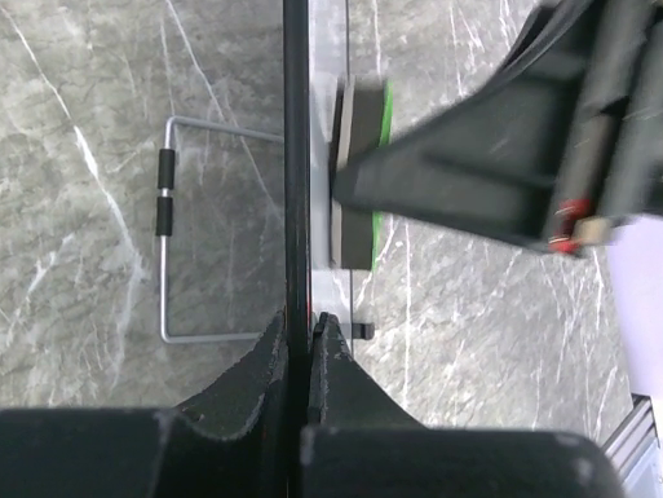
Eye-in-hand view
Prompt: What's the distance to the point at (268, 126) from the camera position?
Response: ~39.4 centimeters

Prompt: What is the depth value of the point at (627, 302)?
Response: ~77.5 centimeters

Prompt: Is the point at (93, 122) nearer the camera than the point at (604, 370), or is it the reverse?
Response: The point at (93, 122)

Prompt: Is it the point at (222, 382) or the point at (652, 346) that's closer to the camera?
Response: The point at (222, 382)

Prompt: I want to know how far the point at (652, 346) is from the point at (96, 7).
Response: ~84.1 centimeters

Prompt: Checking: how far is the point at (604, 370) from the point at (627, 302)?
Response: ~12.9 centimeters

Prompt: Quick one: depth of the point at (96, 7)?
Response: ~32.1 centimeters

